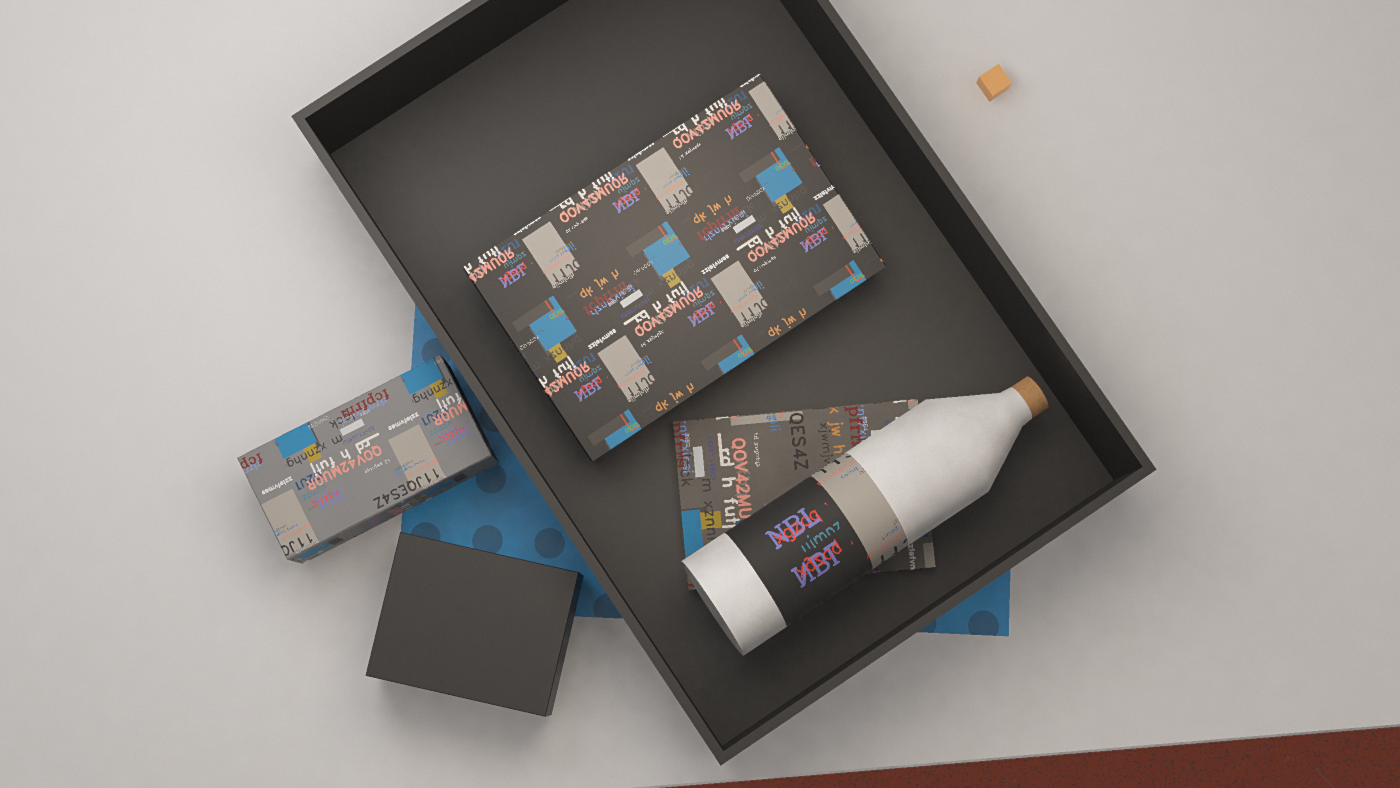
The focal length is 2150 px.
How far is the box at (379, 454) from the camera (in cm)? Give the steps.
Actual span ≈ 18.1 cm
Edges: (264, 513), (471, 408)
Span in pixels = √((471 - 264)² + (513 - 408)²) = 232 px
Distance = focal length × actual span / span in pixels = 2150 × 18.1 / 232 = 167.7 cm
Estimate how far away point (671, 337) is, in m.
1.703
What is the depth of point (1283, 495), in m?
1.751
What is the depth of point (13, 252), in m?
1.778
